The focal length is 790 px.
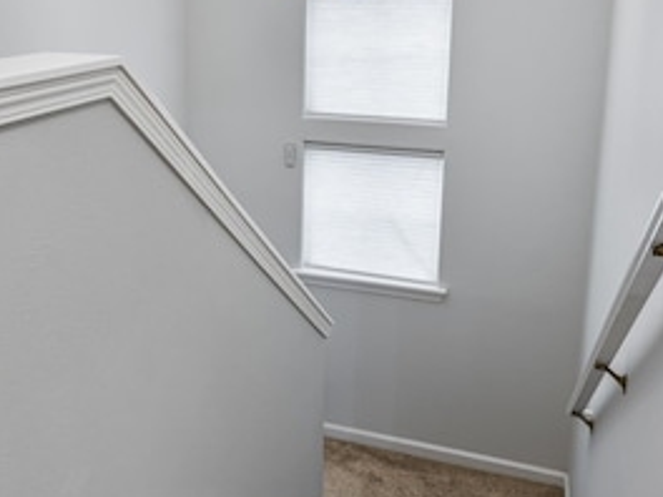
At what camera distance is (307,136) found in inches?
170

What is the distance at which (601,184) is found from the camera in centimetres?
368

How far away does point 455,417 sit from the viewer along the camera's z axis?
4.59 metres

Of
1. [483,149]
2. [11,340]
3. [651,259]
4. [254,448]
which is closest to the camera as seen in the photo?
[11,340]

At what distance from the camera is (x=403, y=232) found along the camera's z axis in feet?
14.5

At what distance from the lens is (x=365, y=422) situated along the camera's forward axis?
4.77m

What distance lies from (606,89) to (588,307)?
1.02 meters

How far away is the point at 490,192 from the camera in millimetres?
4149

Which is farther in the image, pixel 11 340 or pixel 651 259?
pixel 651 259

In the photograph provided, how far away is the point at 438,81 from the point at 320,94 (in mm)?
643

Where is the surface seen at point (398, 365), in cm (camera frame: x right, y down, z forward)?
(35, 63, 459)

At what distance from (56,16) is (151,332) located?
6.67 ft

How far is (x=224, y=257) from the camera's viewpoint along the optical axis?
7.03ft

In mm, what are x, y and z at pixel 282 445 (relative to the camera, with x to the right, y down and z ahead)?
(-191, 708, 3013)

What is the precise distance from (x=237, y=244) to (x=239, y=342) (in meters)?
0.33

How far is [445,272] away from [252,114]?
1.36 meters

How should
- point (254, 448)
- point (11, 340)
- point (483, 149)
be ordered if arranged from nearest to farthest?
point (11, 340) < point (254, 448) < point (483, 149)

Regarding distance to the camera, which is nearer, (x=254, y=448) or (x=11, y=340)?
(x=11, y=340)

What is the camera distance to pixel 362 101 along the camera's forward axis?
4251 millimetres

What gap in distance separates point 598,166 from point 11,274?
10.4 feet

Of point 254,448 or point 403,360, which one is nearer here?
point 254,448

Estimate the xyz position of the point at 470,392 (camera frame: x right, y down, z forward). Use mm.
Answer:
(733, 757, 4518)

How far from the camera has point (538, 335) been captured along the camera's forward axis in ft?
14.1
